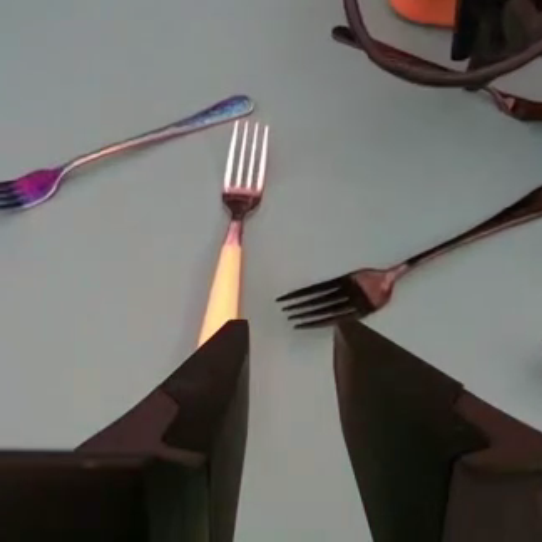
> Which way, leftward or rightward in the camera's view, must the iridescent fork near column 17, row 193 be slid to knock into the tan-handled fork near column 246, row 156?
(A) leftward (B) rightward
B
> To push the iridescent fork near column 17, row 193 out of the shot without it ever being centred, should the camera turn right or left?
(A) right (B) left
A
> To drag the tan-handled fork near column 246, row 156 away from the dark utensil near column 343, row 298, should I pull it leftward in the picture?
(A) no (B) yes
B
